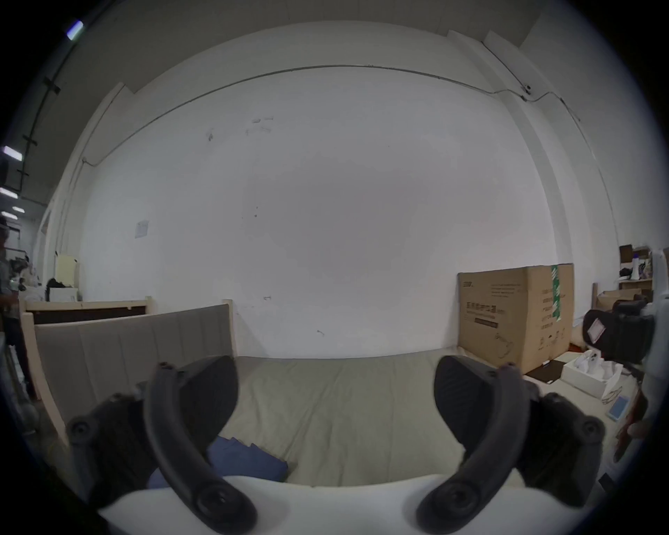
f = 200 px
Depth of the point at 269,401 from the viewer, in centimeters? 64.2 centimeters.
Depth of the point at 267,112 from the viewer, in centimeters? 132.7 centimeters.
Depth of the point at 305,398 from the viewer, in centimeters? 68.1 centimeters.
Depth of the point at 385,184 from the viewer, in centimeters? 123.4 centimeters.
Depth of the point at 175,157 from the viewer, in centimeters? 133.2 centimeters.
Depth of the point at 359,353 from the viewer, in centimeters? 115.5 centimeters.
